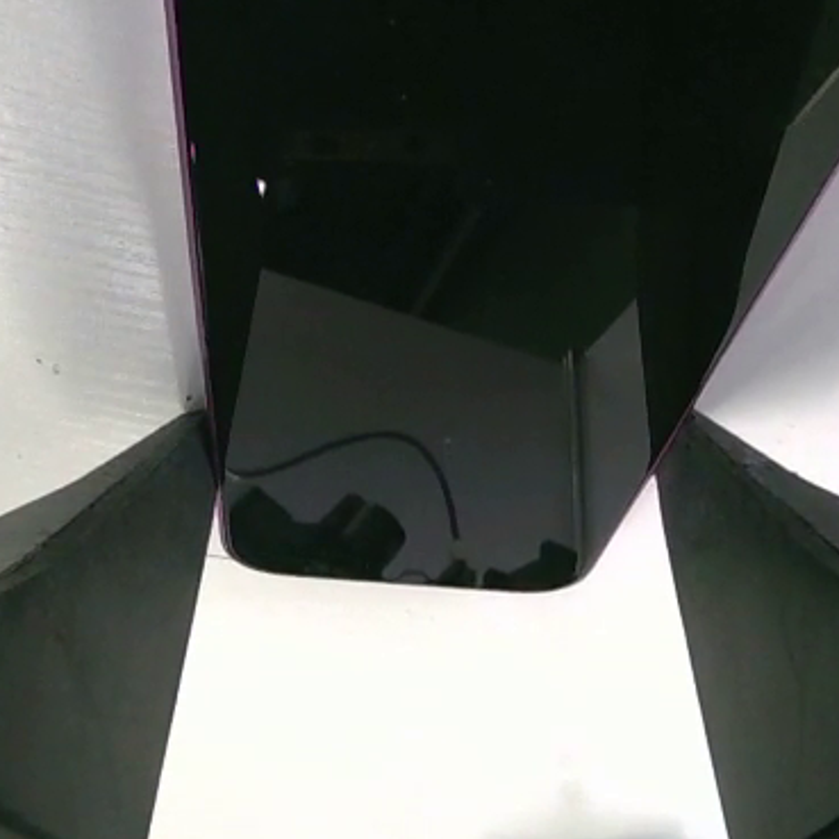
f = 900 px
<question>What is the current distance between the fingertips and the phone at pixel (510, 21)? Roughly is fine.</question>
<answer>0.08 m</answer>
